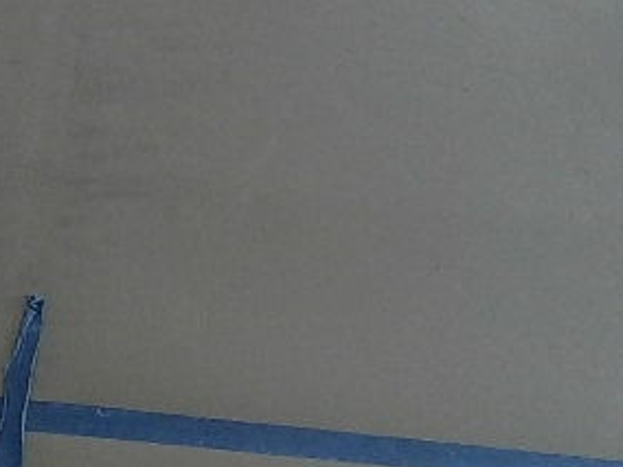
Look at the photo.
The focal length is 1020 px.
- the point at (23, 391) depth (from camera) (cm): 31.1
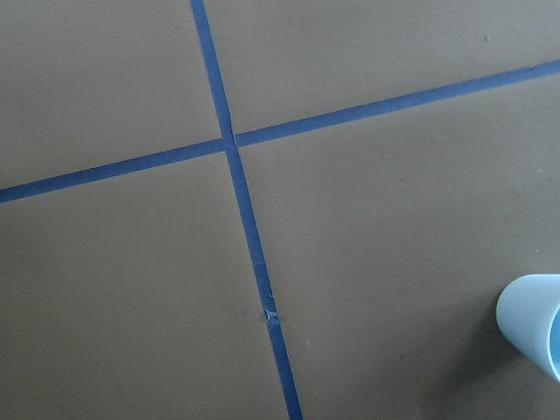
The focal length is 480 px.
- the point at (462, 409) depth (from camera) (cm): 35.7
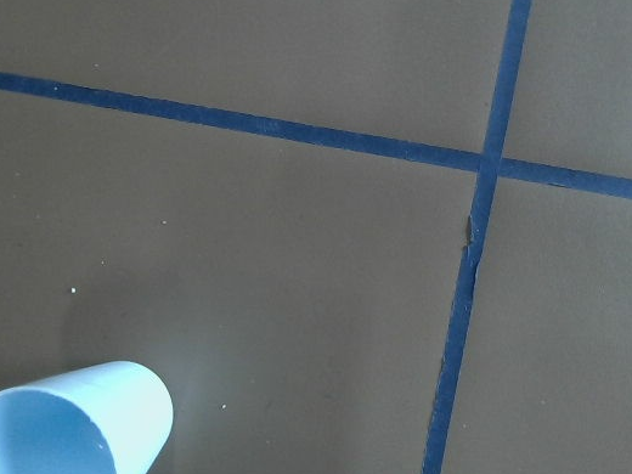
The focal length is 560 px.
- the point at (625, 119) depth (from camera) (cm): 28.2
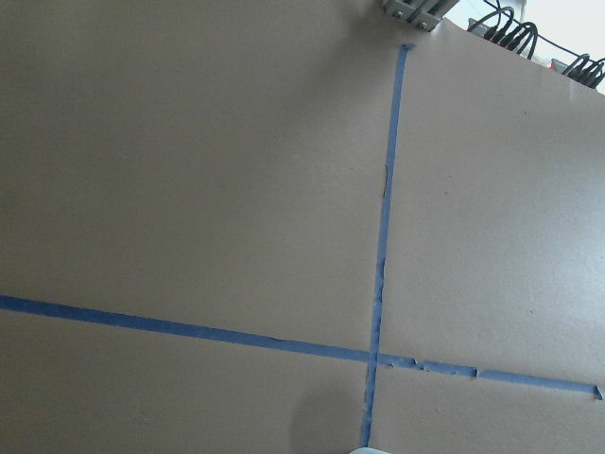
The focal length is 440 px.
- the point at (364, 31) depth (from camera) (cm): 48.2
